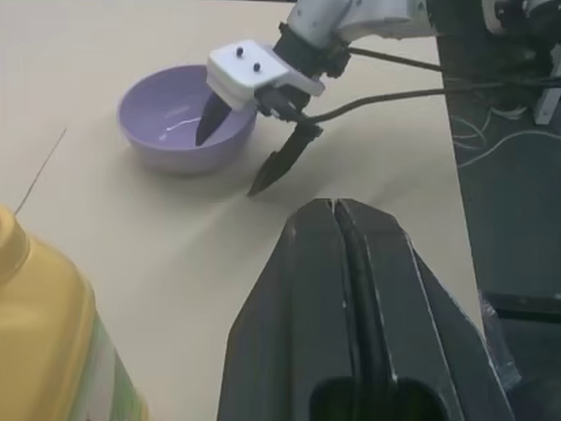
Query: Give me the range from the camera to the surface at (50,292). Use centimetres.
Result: About 19.3 centimetres
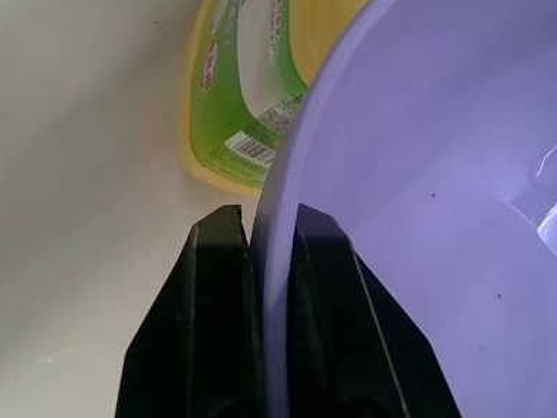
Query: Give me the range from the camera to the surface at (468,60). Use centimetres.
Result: About 11.8 centimetres
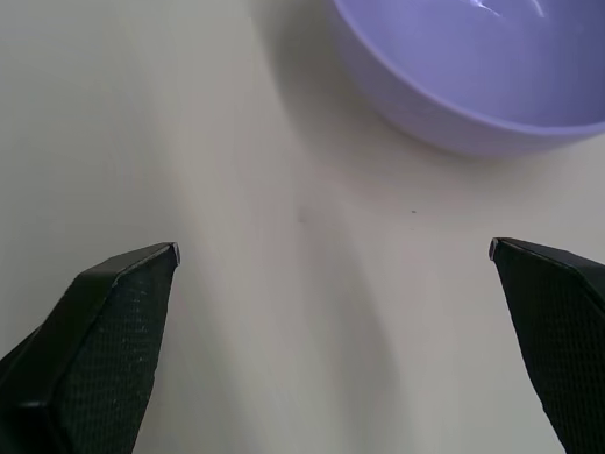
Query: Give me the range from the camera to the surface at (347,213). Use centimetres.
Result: About 18.0 centimetres
